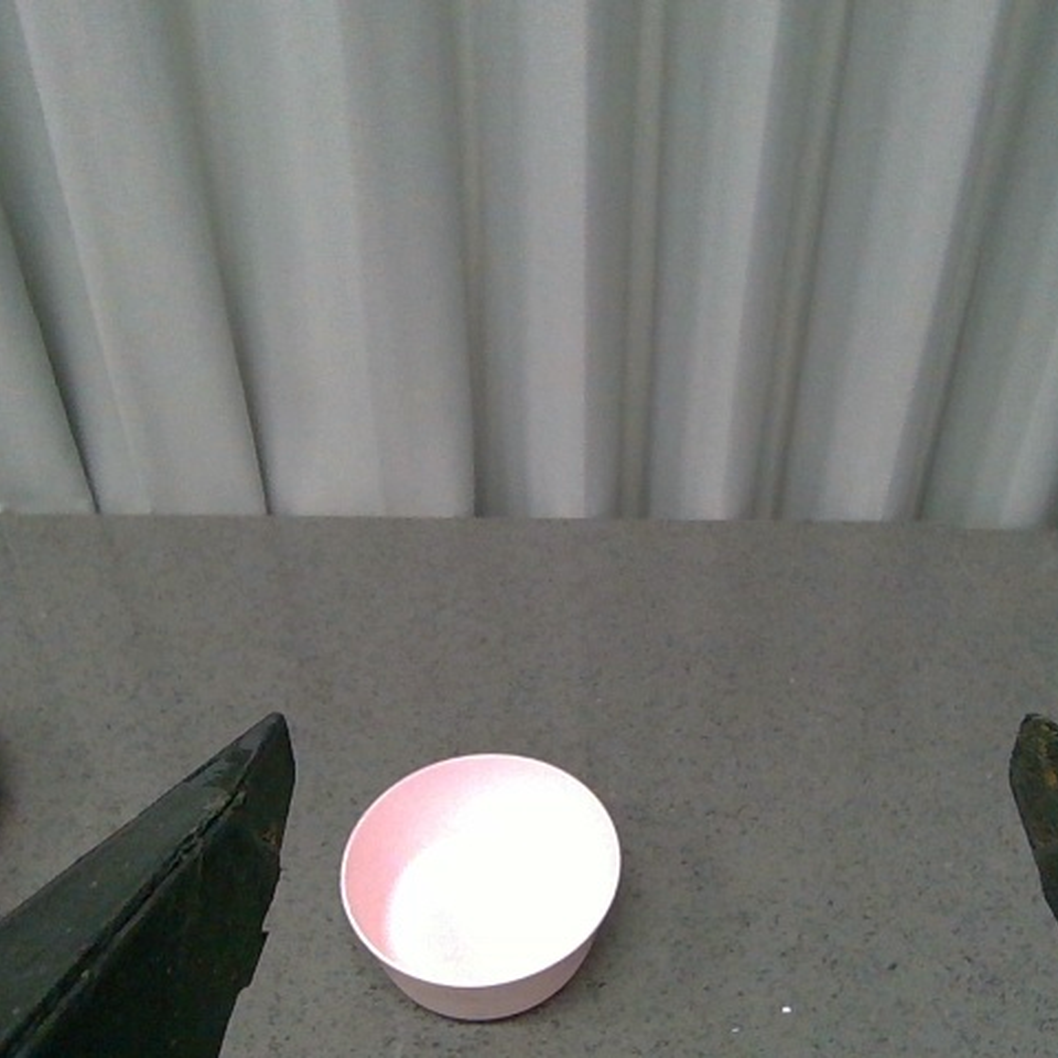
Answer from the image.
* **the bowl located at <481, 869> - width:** 0.120 meters
